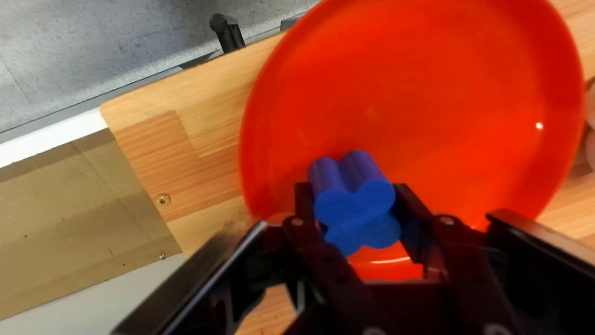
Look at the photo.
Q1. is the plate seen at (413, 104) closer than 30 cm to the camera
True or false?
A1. True

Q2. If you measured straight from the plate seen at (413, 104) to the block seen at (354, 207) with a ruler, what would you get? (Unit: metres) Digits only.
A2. 0.072

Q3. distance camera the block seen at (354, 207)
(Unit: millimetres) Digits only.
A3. 152

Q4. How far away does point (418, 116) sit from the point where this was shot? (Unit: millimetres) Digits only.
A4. 188

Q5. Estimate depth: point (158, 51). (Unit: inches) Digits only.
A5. 27.8

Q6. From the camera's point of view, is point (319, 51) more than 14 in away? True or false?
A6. False

